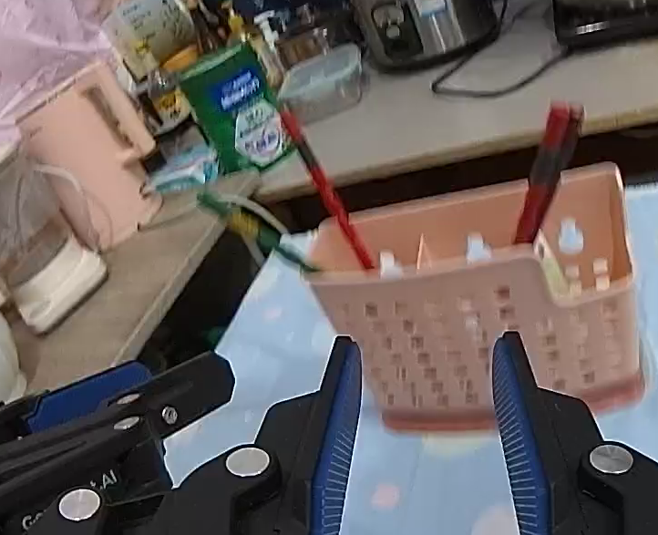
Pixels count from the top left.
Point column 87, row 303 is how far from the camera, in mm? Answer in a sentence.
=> The z-distance from the camera to point column 87, row 303 is 697 mm.
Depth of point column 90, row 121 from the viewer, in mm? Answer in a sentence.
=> From the lens, point column 90, row 121 is about 742 mm away.
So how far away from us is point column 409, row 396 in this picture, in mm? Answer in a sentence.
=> From the lens, point column 409, row 396 is about 365 mm away.
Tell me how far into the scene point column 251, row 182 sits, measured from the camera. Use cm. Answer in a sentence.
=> Seen from the camera, point column 251, row 182 lies at a depth of 78.8 cm.
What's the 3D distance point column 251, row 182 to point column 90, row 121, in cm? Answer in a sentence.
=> Measured in 3D, the distance from point column 251, row 182 to point column 90, row 121 is 25.6 cm.
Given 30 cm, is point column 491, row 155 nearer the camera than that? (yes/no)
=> No.
